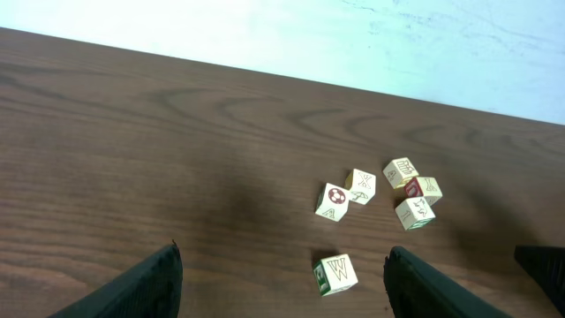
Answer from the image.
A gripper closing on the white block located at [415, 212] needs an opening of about 40 millimetres.
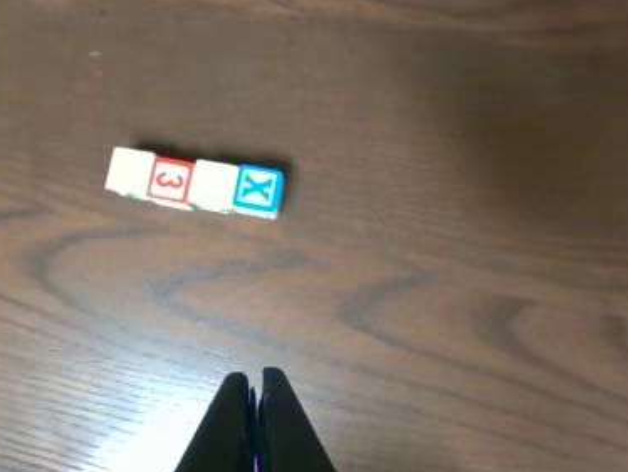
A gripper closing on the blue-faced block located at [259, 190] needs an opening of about 31 millimetres.
